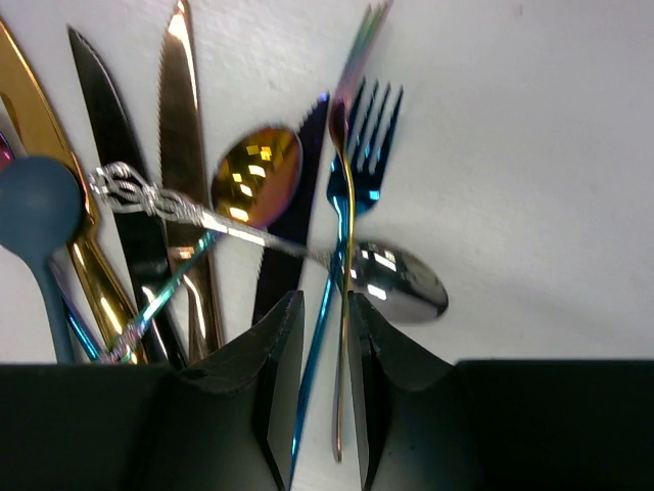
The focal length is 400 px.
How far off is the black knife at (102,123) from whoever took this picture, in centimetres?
17.3 centimetres
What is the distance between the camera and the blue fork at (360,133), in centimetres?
17.6 centimetres
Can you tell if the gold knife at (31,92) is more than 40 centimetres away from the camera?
nope
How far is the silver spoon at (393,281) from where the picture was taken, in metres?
0.180 metres
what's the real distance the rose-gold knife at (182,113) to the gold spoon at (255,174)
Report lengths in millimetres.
44 millimetres
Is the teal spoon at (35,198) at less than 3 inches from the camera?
nope
